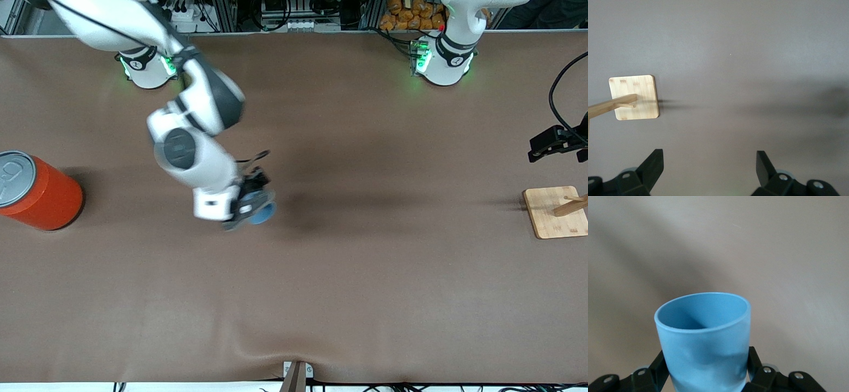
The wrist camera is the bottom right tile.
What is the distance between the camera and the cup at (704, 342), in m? Its depth is about 0.103 meters.
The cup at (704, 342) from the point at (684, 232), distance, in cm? The distance is about 29.6 centimeters.
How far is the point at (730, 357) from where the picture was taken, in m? Estimated at 0.115 meters.
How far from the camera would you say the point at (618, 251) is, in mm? I'd estimate 368 millimeters.
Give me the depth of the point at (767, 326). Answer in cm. It's 32.4 centimeters away.
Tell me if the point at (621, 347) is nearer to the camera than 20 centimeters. no
